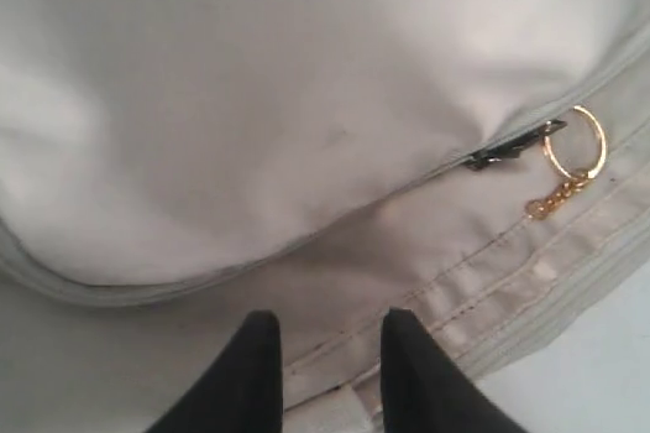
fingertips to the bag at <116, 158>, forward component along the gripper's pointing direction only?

5.1 cm

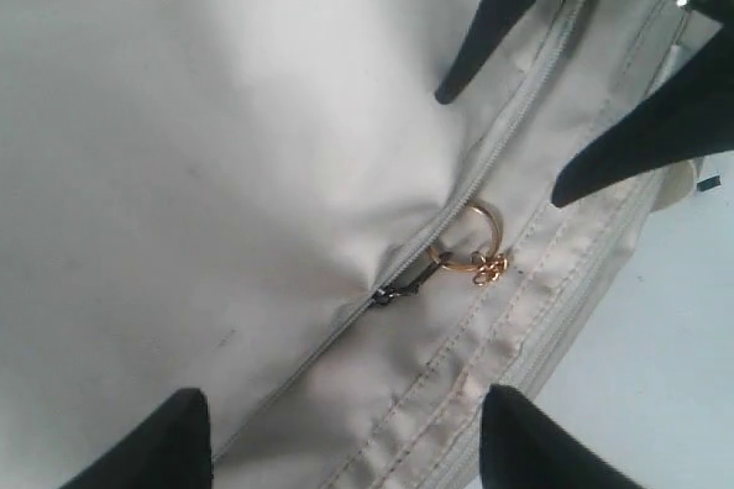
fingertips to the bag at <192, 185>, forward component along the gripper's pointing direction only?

9.9 cm

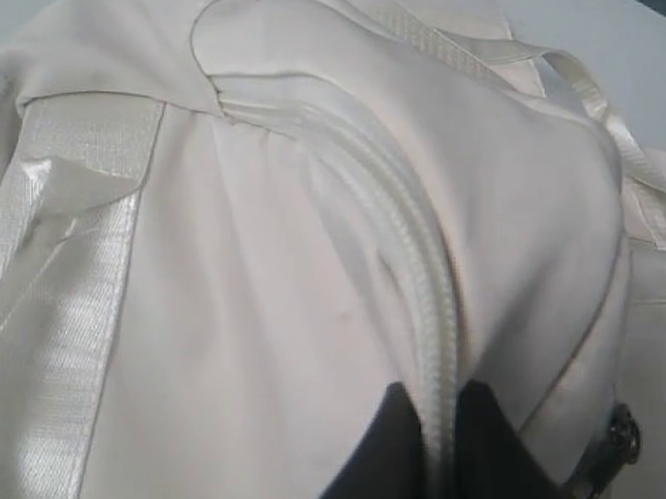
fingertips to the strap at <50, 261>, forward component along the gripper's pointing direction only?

12.4 cm

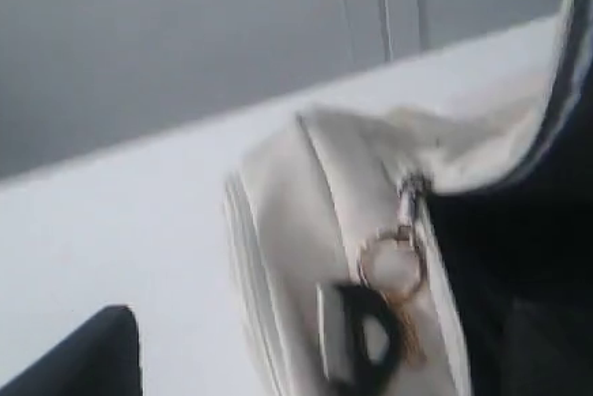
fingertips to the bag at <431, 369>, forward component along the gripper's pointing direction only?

12.0 cm

